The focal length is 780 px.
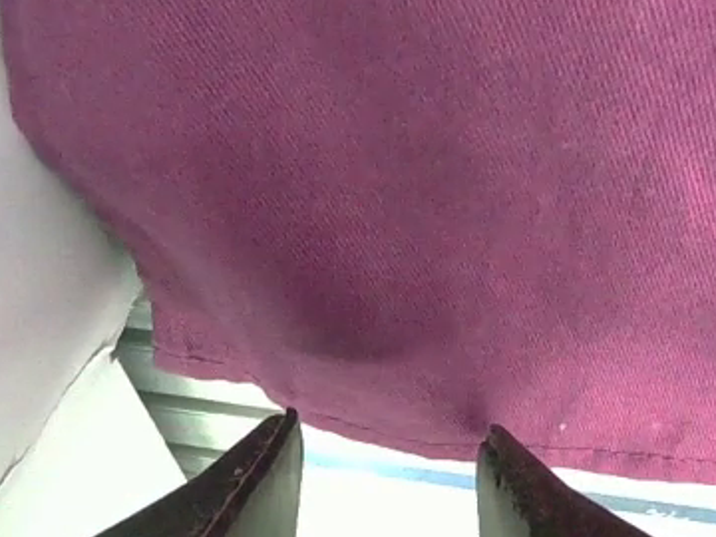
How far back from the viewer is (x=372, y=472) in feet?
0.69

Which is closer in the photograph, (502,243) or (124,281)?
(502,243)

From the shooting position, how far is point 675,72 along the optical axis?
95 millimetres

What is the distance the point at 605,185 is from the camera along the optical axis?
0.11m

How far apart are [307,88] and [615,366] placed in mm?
72

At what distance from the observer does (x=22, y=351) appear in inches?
5.24

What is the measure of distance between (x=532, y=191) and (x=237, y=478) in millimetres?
58

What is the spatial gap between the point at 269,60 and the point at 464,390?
7.2cm

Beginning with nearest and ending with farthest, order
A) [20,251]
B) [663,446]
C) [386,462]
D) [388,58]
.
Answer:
1. [388,58]
2. [20,251]
3. [663,446]
4. [386,462]

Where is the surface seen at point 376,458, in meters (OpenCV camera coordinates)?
(0.005, 0.050, 0.201)

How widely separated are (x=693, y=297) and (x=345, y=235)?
0.06m

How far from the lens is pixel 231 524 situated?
0.296 ft

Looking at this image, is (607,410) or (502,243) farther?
(607,410)

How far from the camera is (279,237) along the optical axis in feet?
0.42

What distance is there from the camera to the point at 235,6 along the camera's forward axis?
0.336 ft

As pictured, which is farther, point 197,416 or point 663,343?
point 197,416

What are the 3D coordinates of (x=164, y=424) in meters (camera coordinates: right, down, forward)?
(-0.051, 0.042, 0.207)

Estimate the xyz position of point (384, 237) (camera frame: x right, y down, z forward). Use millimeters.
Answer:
(4, -5, 126)

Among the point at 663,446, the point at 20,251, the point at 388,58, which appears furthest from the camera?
the point at 663,446

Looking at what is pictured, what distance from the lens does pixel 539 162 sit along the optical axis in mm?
109

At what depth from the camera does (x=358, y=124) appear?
11.2cm

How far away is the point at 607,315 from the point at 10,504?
0.11m

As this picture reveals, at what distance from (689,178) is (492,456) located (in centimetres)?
5.0
